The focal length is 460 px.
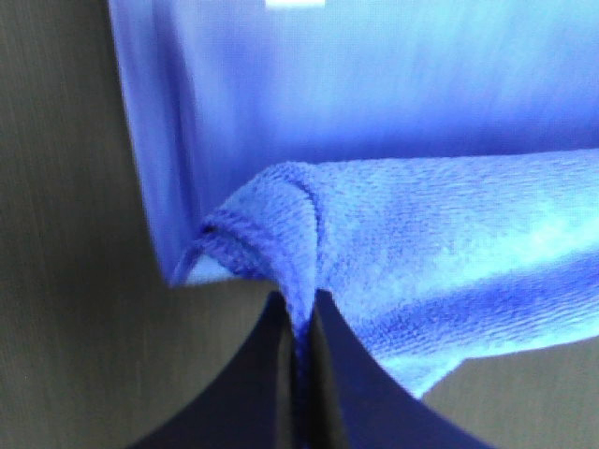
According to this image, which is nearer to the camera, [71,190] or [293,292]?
[293,292]

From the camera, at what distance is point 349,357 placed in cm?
8.5

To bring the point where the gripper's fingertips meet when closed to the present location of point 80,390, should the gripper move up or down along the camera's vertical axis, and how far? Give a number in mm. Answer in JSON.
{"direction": "down", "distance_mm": 38}

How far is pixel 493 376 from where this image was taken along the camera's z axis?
231 millimetres

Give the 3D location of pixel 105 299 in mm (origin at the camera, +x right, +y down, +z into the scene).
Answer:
(-72, 36, 174)

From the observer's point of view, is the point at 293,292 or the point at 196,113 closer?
the point at 293,292

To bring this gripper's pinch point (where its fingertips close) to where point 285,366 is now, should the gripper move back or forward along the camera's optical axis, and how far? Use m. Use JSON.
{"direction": "back", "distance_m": 0.035}

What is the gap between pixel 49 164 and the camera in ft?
0.536

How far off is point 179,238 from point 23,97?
0.232ft

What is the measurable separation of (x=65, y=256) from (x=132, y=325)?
0.116 ft

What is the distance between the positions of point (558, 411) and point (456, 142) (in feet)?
0.545

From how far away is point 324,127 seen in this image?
173 mm

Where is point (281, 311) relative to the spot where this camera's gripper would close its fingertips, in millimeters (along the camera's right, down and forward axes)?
(-4, -8, -18)

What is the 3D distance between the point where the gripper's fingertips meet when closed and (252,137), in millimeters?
75

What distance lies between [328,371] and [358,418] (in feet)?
0.049

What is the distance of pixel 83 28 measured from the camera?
16.1 centimetres

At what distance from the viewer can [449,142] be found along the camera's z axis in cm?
18.4

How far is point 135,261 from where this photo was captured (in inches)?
6.92

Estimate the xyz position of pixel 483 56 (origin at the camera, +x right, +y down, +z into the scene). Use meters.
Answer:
(0.072, -0.057, 0.180)

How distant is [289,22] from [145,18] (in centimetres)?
4.9

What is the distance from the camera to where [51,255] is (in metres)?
0.167

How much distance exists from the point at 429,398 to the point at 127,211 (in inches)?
6.37

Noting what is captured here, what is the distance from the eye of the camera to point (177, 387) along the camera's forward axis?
186 millimetres

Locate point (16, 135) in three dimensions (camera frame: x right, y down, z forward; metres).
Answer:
(-0.096, -0.024, 0.159)
